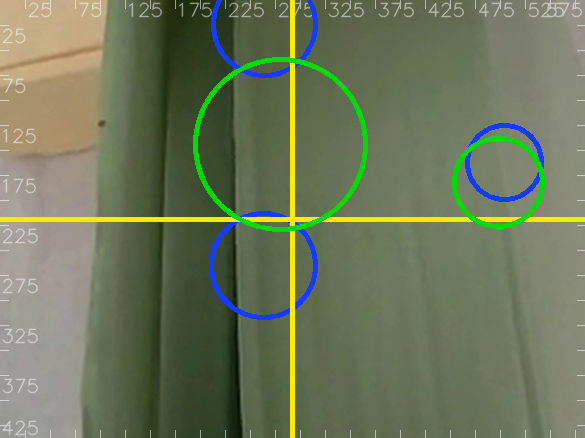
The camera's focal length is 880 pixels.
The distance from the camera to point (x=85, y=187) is 294 mm.
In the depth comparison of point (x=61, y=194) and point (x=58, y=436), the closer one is point (x=58, y=436).
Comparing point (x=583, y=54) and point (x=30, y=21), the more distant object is point (x=30, y=21).
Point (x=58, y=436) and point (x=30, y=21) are 122 mm apart.
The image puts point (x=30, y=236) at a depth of 299 mm.
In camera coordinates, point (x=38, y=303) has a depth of 285 mm.
